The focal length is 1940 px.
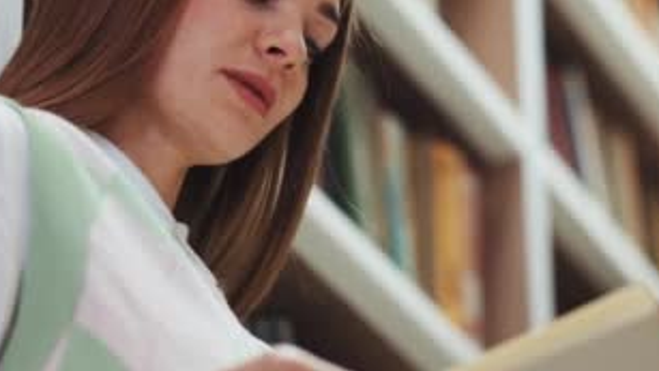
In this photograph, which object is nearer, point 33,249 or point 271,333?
point 33,249

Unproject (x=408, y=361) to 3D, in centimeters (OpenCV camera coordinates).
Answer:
(9, 20, 217)

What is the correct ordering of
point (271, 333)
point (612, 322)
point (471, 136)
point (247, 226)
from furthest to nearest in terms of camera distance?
point (471, 136) > point (271, 333) > point (247, 226) > point (612, 322)

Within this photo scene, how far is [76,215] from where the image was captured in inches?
45.6

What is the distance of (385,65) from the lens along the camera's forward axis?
2.33m

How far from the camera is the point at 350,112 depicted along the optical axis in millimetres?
2183

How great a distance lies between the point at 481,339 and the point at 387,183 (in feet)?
0.83

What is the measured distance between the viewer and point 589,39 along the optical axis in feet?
9.49

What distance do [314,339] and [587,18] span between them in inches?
34.4

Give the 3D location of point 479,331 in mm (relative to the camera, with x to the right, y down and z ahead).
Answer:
(182, 177, 2356)

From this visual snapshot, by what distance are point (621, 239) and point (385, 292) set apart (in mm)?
754

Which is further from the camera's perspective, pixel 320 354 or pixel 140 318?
pixel 320 354

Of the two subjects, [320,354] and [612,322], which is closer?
[612,322]

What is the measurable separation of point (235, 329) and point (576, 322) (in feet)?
1.12

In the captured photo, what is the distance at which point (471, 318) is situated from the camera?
233cm

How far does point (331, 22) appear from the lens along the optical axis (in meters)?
1.47

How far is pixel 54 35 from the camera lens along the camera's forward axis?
4.44 feet

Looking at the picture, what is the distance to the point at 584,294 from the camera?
9.40 feet

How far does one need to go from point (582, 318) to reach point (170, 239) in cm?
35

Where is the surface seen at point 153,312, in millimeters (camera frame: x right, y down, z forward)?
(-108, 78, 1192)

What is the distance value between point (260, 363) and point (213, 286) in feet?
1.37

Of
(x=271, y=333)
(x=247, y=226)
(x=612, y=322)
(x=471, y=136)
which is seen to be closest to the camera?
(x=612, y=322)

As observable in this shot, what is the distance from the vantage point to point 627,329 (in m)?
1.03
